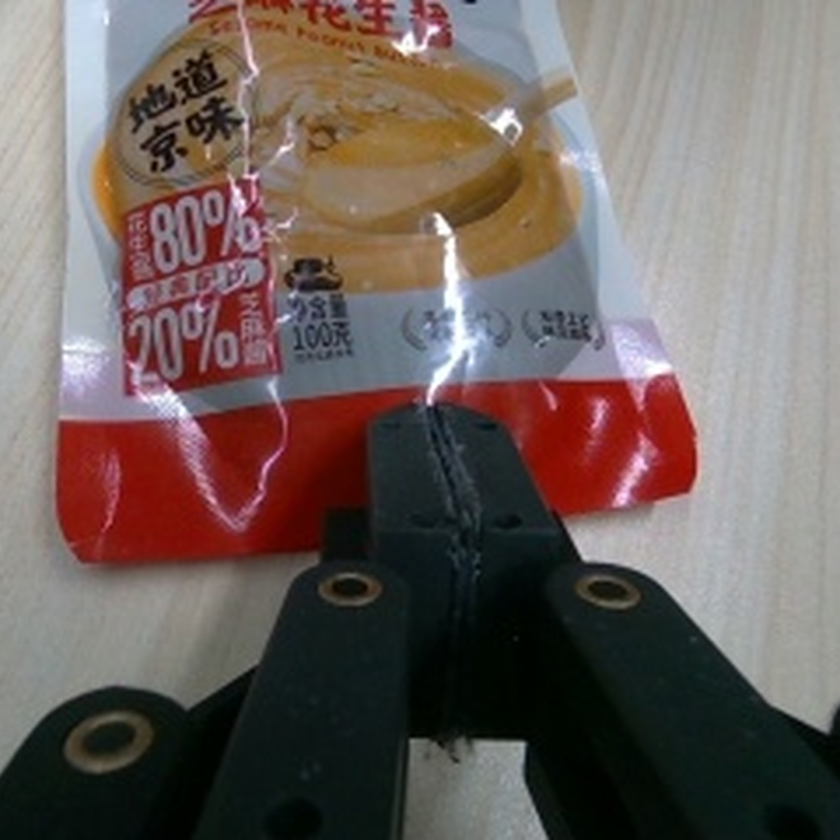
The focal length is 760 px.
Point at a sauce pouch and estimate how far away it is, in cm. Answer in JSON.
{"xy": [358, 246], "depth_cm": 11.0}
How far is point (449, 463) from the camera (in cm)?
8.4
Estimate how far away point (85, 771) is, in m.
0.053
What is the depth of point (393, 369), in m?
0.102
